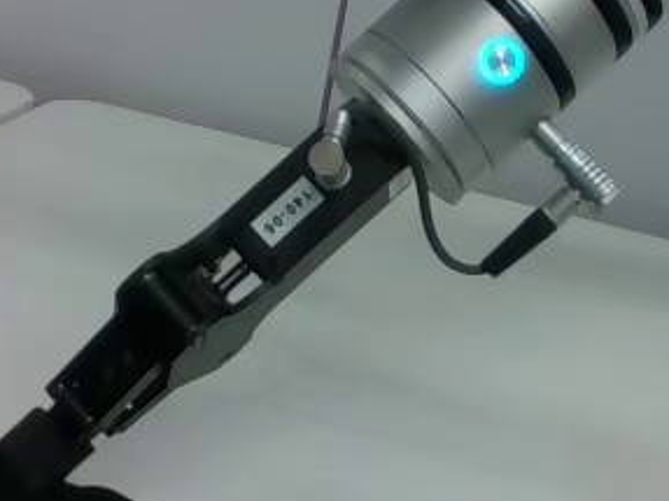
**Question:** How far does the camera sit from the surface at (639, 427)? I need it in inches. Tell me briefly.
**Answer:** From where the picture was taken, the surface at (639, 427) is about 22.3 inches away.

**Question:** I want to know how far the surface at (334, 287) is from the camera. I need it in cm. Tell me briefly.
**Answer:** The surface at (334, 287) has a depth from the camera of 64.3 centimetres.

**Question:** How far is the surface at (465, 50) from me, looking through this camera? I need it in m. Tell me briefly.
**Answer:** Looking through the camera, the surface at (465, 50) is about 0.425 metres away.

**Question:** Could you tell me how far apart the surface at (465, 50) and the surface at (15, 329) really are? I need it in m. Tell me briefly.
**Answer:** The real-world distance between the surface at (465, 50) and the surface at (15, 329) is approximately 0.223 metres.

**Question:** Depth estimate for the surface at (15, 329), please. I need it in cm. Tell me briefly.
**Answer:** In camera coordinates, the surface at (15, 329) has a depth of 54.7 centimetres.

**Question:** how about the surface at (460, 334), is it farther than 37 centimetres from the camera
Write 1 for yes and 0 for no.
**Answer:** 1

